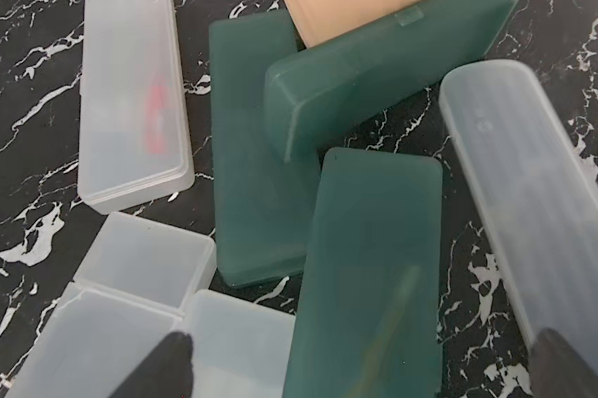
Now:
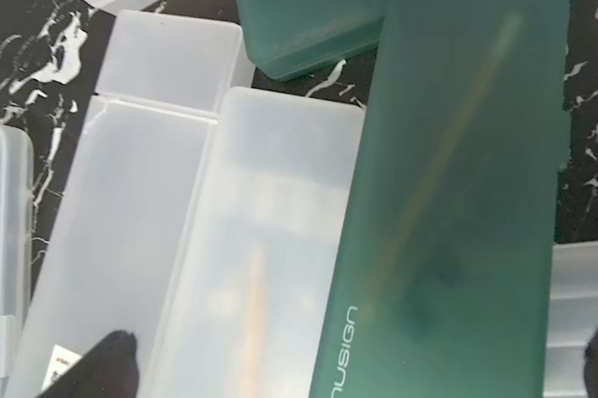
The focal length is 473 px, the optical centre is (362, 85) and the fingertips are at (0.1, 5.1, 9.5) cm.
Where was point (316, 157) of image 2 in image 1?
[256, 358]
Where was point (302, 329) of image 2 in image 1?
out of view
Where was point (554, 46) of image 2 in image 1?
[434, 285]
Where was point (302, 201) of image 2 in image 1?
out of view
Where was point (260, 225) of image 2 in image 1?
out of view
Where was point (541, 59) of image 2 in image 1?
[430, 298]
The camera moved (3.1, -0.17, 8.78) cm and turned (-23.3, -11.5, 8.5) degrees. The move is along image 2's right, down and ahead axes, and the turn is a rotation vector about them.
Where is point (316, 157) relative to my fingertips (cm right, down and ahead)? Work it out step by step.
In image 1: (256, 358)
Lens distortion: small
Corrected for the turn = (256, 358) rotated by (23.3, 11.5, -8.5) degrees = (383, 142)
Parallax in x = 383 − 316 = 67 px
Pixels from centre = 383 − 362 = 21 px
Depth = (focal length × move right − pixels from centre × move ahead) ÷ parallax = (473 × 3.1 − 21 × 8.78) ÷ 67 = (1466.3 − 184.38) ÷ 67 = 1281.92 ÷ 67 = 19.1 cm
Right of the camera ≈ -1.9 cm
Down from the camera ≈ 2.7 cm
Offset = (right, down, depth) − fingertips = (-1.9, 2.7, 19.1) − (0.1, 5.1, 9.5) = (-2.0, -2.4, 9.6) cm
Between the fingers? no
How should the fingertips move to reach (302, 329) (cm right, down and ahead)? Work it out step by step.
In image 1: out of view, so can't triangulate
Depth by eye ≈ 18.4 cm
Right of the camera ≈ -2.3 cm
Down from the camera ≈ 8.9 cm
Offset = (right, down, depth) − fingertips = (-2.3, 8.9, 18.4) − (0.1, 5.1, 9.5) = (-2.4, 3.8, 8.9) cm
Between the fingers? no
